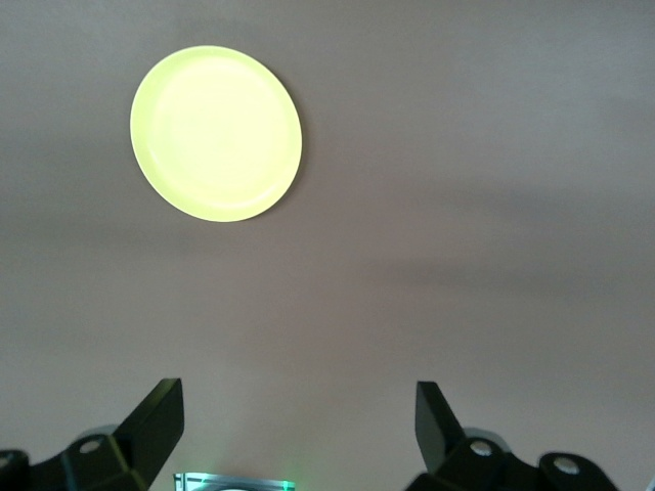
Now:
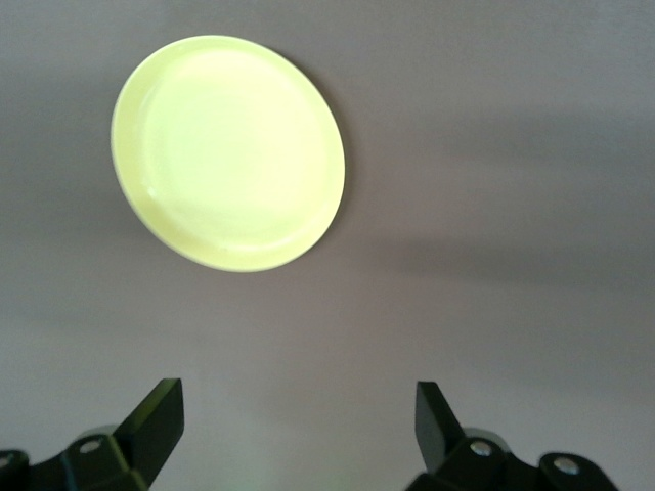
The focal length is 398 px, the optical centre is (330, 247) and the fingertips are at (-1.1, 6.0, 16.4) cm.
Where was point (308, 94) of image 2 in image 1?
[279, 94]
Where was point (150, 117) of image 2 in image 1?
[160, 103]
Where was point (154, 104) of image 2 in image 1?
[163, 94]
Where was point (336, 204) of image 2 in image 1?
[291, 176]
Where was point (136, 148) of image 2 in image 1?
[146, 125]
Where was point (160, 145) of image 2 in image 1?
[164, 124]
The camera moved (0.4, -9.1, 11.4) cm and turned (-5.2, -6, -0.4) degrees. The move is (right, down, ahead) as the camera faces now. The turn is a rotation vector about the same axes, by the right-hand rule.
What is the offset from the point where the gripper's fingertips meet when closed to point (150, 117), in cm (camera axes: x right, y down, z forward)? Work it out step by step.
In image 1: (160, 103)
Lens distortion: small
Corrected for the turn = (160, 103) rotated by (5.2, 6, 0.4) degrees = (203, 66)
Parallax in x = 203 - 150 = 53 px
Pixels from centre = 203 - 330 = -127 px
Depth = (focal length * move right - pixels from centre * move ahead) / parallax = (398 * 0.4 - (-127) * 11.4) / 53 = (159.2 - (-1447.8)) / 53 = 1607 / 53 = 30.3 cm
Right of the camera: about -13.8 cm
Down from the camera: about -10.1 cm
Offset = (right, down, depth) - fingertips = (-13.8, -10.1, 30.3) - (-1.1, 6.0, 16.4) = (-12.7, -16.1, 13.9) cm
Would the fingertips close on that exact spot? no
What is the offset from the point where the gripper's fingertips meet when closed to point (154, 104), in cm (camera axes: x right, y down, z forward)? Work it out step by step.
In image 1: (163, 94)
Lens distortion: small
Corrected for the turn = (163, 94) rotated by (5.2, 6, 0.4) degrees = (206, 57)
Parallax in x = 206 - 154 = 52 px
Pixels from centre = 206 - 330 = -124 px
Depth = (focal length * move right - pixels from centre * move ahead) / parallax = (398 * 0.4 - (-124) * 11.4) / 52 = (159.2 - (-1413.6)) / 52 = 1572.8 / 52 = 30.2 cm
Right of the camera: about -13.5 cm
Down from the camera: about -10.9 cm
Offset = (right, down, depth) - fingertips = (-13.5, -10.9, 30.2) - (-1.1, 6.0, 16.4) = (-12.4, -16.9, 13.8) cm
Would the fingertips close on that exact spot? no
